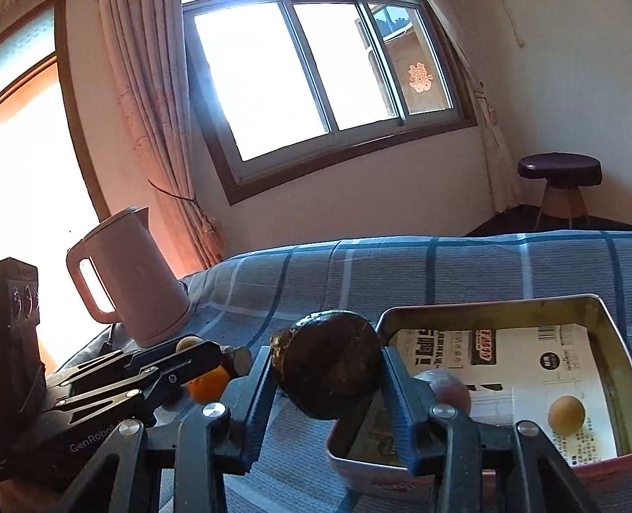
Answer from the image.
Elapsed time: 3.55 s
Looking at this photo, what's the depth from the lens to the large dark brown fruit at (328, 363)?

97 mm

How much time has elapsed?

The elapsed time is 3.55 s.

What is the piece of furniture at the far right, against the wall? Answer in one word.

Stool

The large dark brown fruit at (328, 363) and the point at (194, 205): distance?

1093 mm

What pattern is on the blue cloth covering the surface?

Plaid with stripes

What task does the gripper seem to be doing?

Moving a dark round object

